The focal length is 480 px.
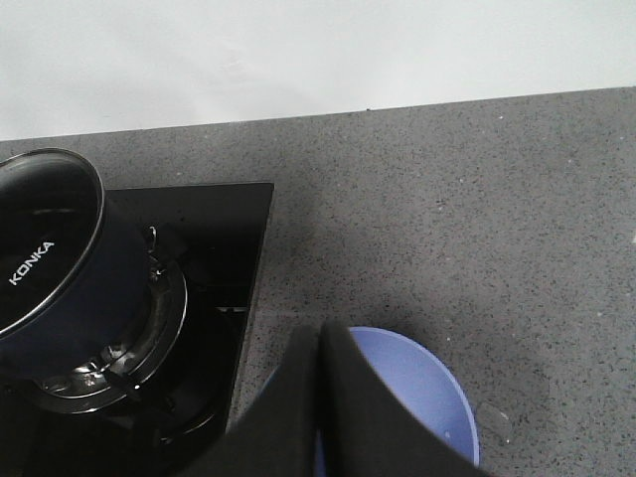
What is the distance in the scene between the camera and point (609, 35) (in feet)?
1.620

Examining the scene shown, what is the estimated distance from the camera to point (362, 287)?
0.455m

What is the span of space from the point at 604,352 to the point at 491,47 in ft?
1.048

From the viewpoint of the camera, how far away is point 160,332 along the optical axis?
1.501ft

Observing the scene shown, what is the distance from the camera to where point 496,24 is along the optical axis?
0.493 metres

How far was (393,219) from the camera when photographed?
49.1 cm

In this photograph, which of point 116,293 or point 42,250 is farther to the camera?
point 116,293

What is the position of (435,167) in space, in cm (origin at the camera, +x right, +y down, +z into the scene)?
(12.0, -6.4, 51.5)

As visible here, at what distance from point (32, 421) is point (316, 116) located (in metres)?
0.431

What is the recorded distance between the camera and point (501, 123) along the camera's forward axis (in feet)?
1.728

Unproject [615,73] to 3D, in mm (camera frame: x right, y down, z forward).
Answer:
(316, -167, 528)

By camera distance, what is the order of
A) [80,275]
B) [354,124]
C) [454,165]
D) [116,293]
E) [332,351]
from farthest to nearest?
[354,124], [454,165], [116,293], [80,275], [332,351]

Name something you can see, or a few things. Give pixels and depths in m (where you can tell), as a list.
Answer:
- glass lid (40,234)
- periwinkle bowl (422,382): 0.354 m

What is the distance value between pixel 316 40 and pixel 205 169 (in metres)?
0.198

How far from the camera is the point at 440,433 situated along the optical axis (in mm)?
347

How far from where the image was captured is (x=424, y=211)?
48.8 centimetres

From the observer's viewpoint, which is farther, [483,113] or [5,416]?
[483,113]

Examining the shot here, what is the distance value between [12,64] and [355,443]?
67.3cm
